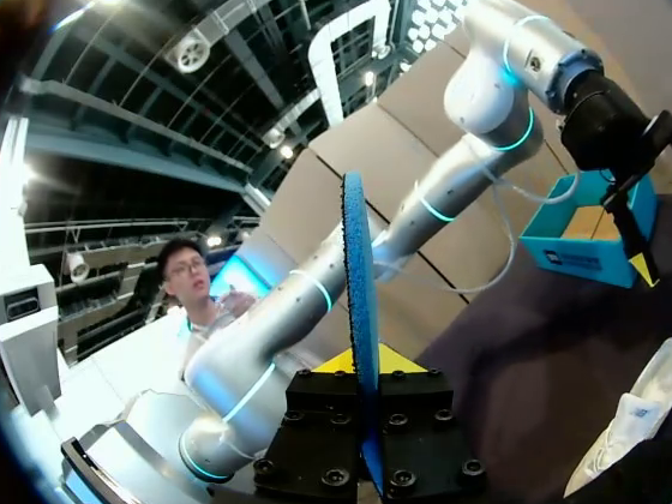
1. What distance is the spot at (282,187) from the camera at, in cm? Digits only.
176.0
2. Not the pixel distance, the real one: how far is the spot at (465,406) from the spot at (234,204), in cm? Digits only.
812.8
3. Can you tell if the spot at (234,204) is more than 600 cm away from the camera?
yes
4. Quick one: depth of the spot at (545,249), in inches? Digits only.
20.1
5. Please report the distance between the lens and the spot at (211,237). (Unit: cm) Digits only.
779.4
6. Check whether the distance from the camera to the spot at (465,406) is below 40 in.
yes
